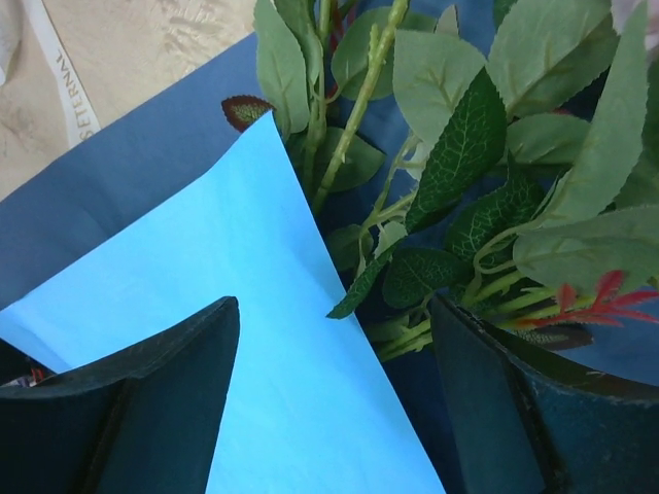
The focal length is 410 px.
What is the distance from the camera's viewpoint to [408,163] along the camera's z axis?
151 mm

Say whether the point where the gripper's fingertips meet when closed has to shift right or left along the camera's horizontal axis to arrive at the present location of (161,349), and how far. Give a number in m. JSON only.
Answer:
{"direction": "left", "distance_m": 0.038}

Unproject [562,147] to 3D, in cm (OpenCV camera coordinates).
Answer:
(6.6, -3.1, 11.9)

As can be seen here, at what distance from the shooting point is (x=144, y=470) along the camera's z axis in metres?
0.076

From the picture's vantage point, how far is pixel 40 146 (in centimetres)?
34.6

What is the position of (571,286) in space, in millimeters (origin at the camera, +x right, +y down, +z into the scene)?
(70, 10, 121)

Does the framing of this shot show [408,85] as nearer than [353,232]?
Yes

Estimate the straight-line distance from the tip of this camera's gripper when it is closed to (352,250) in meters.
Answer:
0.037

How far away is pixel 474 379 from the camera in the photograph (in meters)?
0.099

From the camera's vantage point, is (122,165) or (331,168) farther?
(122,165)

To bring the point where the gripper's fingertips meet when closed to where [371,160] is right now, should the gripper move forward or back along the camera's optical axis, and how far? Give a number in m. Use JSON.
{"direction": "forward", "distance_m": 0.035}

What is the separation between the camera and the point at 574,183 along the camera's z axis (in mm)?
98

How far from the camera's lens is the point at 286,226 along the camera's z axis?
0.165m

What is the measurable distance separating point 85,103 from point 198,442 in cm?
29.0

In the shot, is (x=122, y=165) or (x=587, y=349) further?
(x=122, y=165)

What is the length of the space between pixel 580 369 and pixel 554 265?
1.95 inches

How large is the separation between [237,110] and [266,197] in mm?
39

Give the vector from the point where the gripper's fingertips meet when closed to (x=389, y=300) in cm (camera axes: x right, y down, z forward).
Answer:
(2.1, 0.0, 0.3)

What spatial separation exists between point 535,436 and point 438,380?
137 mm

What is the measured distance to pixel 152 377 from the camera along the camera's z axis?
0.079m

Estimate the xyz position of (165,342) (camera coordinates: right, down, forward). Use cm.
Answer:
(-4.1, 2.1, 9.5)

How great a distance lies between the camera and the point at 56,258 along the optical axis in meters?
0.381

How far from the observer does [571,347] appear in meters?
0.162

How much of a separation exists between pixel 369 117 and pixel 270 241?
71mm

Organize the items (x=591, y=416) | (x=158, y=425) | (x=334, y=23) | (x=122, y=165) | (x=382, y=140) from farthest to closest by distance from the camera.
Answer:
(x=122, y=165) > (x=382, y=140) > (x=334, y=23) > (x=158, y=425) > (x=591, y=416)

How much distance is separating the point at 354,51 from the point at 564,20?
0.231ft

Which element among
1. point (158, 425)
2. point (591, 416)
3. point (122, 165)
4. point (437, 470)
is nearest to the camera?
point (591, 416)
